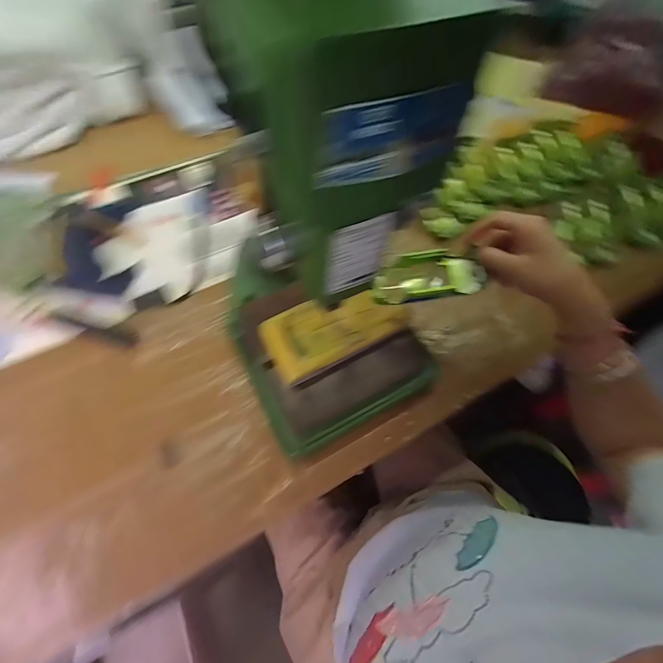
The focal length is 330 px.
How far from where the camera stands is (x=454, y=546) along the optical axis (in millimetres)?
278

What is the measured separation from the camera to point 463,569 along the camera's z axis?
260 mm

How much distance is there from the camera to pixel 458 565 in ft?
0.865

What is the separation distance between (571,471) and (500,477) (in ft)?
0.597

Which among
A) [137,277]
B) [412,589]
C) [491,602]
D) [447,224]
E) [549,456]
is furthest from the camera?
[549,456]

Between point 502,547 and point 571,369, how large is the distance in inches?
8.58

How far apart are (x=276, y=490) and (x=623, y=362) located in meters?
0.389

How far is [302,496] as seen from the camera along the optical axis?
388 millimetres

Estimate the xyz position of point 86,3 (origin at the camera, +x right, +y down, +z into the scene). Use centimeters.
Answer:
(-36.9, -49.4, 50.1)

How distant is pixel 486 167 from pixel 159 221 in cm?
59.0

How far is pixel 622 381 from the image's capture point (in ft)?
1.112

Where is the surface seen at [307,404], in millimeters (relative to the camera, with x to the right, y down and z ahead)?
(-28, 83, 379)

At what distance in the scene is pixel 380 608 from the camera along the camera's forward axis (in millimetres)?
269

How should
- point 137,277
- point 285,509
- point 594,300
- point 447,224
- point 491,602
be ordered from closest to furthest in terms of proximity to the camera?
point 491,602
point 594,300
point 285,509
point 137,277
point 447,224

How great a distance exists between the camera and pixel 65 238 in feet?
1.572

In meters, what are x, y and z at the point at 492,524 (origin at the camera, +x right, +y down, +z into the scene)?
(0.137, 0.164, 0.282)

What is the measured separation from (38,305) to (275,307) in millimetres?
313

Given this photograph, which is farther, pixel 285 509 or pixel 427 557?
pixel 285 509

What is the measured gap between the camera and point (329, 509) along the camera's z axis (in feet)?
1.765

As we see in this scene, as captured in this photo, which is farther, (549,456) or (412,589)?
(549,456)

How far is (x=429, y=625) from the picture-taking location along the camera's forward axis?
0.786ft

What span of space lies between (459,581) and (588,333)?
0.264 meters
